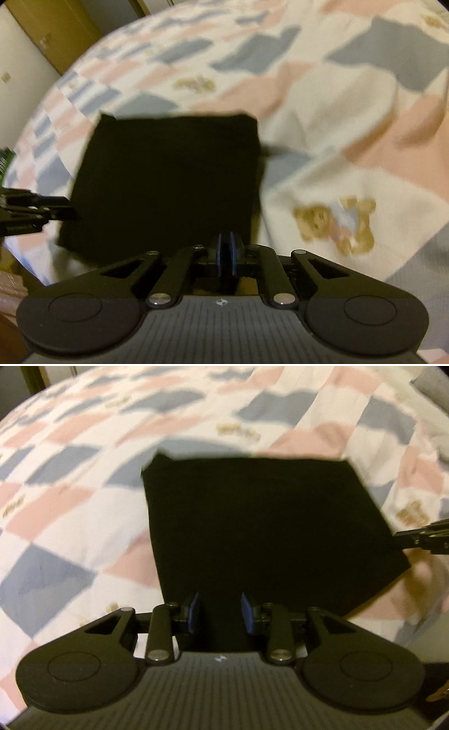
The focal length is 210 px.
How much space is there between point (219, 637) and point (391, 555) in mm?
224

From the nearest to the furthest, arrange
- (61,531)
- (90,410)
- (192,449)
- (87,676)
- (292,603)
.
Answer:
(87,676) → (292,603) → (61,531) → (192,449) → (90,410)

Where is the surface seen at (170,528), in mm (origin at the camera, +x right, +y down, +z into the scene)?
(-53, -19, 197)

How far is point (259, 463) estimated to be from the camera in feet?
0.797

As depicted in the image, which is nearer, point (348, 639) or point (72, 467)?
point (348, 639)

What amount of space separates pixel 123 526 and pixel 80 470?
179 mm

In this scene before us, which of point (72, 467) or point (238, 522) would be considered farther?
point (72, 467)

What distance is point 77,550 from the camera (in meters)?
0.217

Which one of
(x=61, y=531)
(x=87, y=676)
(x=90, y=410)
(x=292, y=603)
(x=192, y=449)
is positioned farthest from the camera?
(x=90, y=410)

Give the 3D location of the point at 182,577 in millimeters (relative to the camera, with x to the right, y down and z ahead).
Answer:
(-35, 25, 174)

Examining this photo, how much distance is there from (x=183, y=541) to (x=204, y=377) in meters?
0.573

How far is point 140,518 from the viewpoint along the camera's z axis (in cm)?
24.0

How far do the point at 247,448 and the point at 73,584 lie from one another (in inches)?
12.39

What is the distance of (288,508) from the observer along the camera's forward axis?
0.217 meters

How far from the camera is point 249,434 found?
0.317 m

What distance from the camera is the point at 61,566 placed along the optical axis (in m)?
0.207

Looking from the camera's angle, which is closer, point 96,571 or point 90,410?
point 96,571

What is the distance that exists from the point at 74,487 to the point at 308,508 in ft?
1.139

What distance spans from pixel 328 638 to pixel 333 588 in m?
0.126

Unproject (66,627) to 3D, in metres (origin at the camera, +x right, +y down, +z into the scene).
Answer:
(-0.181, 0.090, 0.176)

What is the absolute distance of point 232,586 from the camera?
0.568 ft

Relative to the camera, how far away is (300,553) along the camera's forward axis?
191 mm

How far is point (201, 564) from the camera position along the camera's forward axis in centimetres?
18.0
